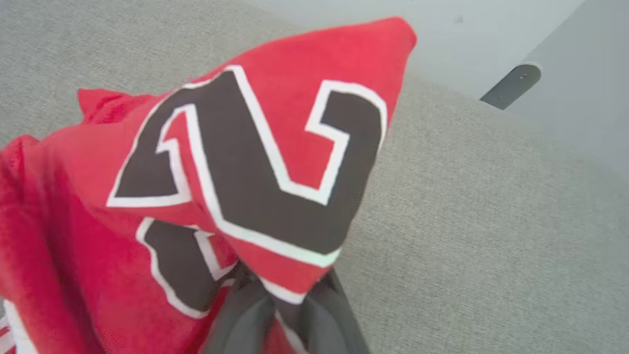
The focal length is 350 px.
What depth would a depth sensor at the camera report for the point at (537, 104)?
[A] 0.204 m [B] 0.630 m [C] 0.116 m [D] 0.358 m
B
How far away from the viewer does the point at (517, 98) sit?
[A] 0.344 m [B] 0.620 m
B
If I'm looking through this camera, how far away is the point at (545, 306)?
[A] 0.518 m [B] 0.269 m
B
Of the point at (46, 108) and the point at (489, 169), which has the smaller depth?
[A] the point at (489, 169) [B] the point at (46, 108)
B
